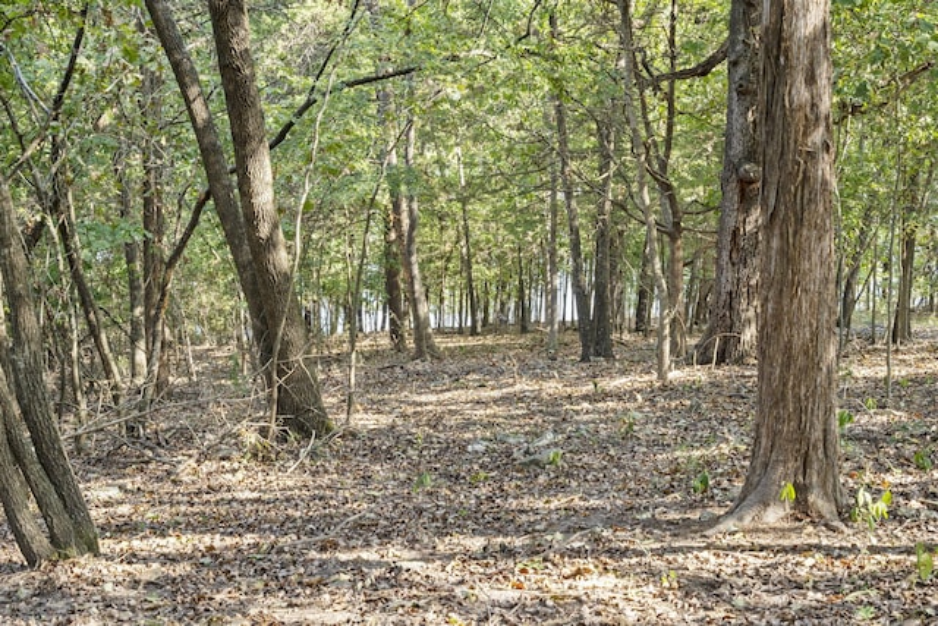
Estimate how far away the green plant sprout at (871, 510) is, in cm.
484.4
